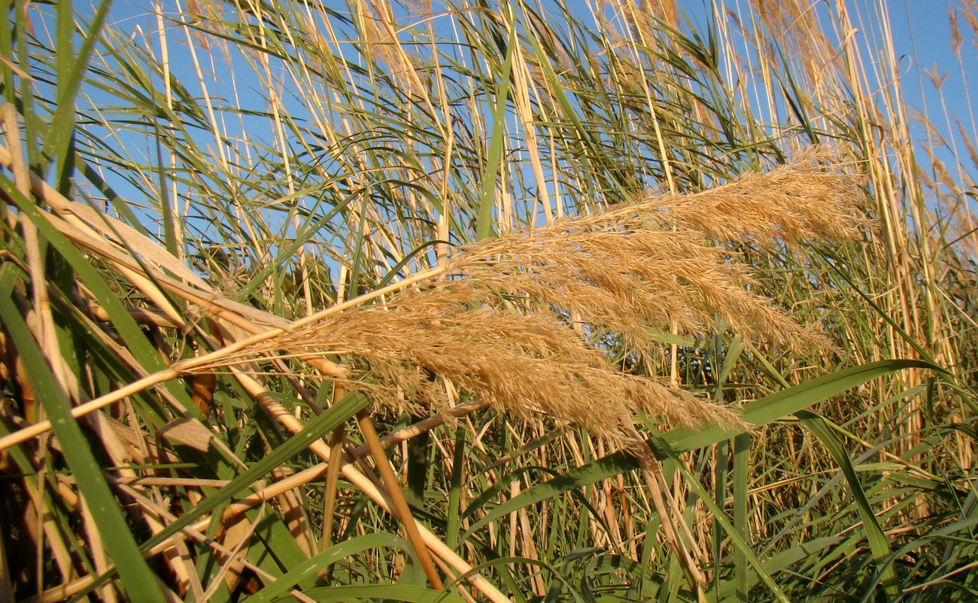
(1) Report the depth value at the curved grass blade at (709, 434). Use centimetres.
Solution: 58.5
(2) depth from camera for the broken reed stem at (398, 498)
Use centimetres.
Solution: 51.9
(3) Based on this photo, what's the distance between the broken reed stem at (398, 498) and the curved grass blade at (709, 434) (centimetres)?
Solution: 21.3
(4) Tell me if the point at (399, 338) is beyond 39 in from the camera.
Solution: no
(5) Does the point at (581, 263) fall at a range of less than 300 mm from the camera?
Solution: no
